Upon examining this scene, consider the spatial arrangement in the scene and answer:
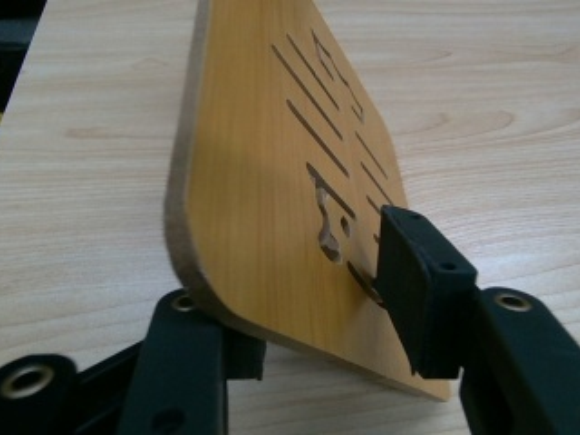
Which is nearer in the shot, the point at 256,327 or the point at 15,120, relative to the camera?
the point at 256,327

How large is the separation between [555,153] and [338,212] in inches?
7.29

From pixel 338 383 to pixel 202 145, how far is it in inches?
4.69

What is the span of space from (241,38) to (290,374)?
0.120 metres

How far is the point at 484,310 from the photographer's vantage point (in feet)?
0.226

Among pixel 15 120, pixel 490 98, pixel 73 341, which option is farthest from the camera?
pixel 490 98

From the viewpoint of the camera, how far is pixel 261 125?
0.264ft

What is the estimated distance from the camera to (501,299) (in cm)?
7.1

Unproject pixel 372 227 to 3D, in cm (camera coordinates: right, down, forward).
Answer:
(2.9, 0.3, 13.9)

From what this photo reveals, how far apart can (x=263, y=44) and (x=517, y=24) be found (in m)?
0.284

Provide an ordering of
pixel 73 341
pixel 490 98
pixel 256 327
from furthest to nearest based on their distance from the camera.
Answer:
1. pixel 490 98
2. pixel 73 341
3. pixel 256 327

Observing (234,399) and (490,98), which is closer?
(234,399)

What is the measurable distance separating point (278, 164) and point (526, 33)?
29.4 centimetres

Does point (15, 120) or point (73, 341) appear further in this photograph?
point (15, 120)

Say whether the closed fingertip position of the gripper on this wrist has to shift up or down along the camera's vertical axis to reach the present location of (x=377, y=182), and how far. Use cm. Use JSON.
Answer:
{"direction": "up", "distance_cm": 2.2}

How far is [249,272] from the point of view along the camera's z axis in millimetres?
64

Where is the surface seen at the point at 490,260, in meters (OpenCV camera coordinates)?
(0.093, 0.020, 0.183)

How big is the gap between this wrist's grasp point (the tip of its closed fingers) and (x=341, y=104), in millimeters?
73

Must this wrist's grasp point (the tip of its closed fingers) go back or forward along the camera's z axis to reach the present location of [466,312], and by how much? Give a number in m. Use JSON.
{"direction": "back", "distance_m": 0.037}

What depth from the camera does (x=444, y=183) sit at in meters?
0.205

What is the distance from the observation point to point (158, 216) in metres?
0.183

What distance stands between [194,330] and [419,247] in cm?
4.8

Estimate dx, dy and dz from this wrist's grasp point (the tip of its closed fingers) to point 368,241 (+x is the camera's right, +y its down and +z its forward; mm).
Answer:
(16, 1, 15)

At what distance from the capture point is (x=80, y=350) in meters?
0.149

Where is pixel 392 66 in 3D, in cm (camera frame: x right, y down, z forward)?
(6.6, -9.8, 25.5)

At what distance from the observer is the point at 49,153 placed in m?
0.199

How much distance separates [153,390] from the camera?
5.2cm
